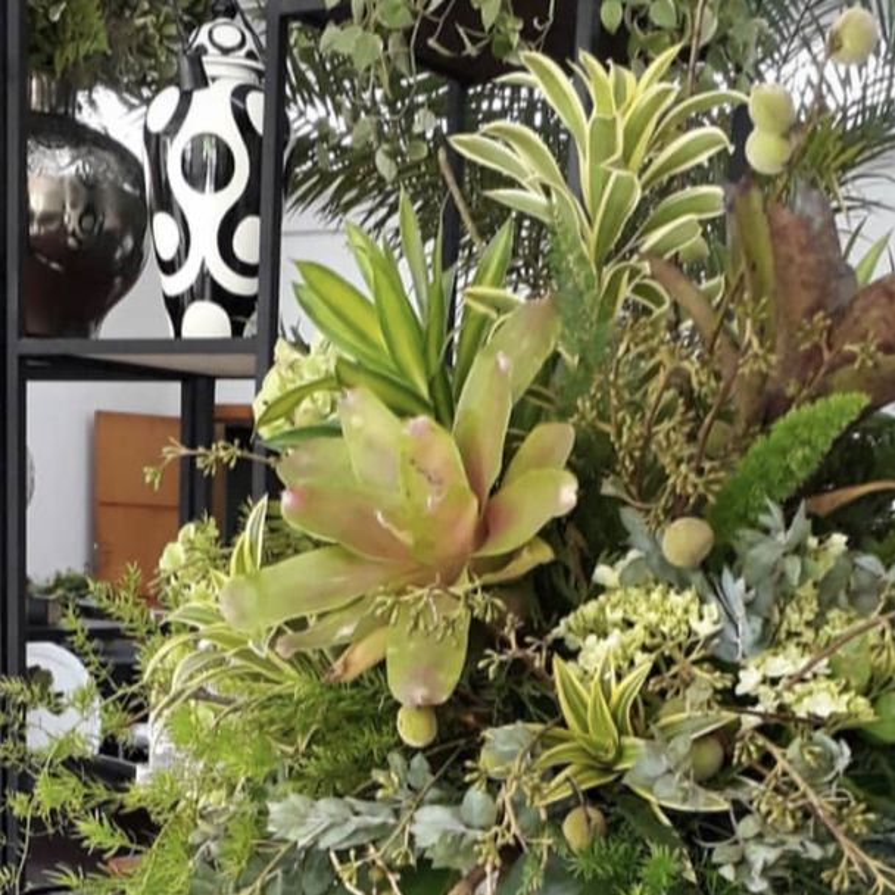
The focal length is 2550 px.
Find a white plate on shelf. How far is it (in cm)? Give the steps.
Position in the image: (65, 689)
Edge pixels: (50, 642), (92, 752)
Apparent size = √((92 − 50)² + (752 − 642)²) = 118 px
Real size ≈ 19.3 cm
Distance = focal length × real size ÷ apparent size = 2550 × 19.3 ÷ 118 = 417.1 cm
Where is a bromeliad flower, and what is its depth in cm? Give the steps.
Position in the image: (414, 523)
Edge pixels: (293, 652), (555, 311)
Apparent size = √((555 − 293)² + (652 − 311)²) = 430 px
Real size ≈ 34.6 cm
Distance = focal length × real size ÷ apparent size = 2550 × 34.6 ÷ 430 = 205.2 cm
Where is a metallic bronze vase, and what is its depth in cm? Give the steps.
Position in the image: (77, 217)
Edge pixels: (65, 87), (83, 334)
Apparent size = √((83 − 65)² + (334 − 87)²) = 248 px
Real size ≈ 32.0 cm
Distance = focal length × real size ÷ apparent size = 2550 × 32.0 ÷ 248 = 329.0 cm
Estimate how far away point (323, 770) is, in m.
2.158
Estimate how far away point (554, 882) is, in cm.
211.2
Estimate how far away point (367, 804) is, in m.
2.114
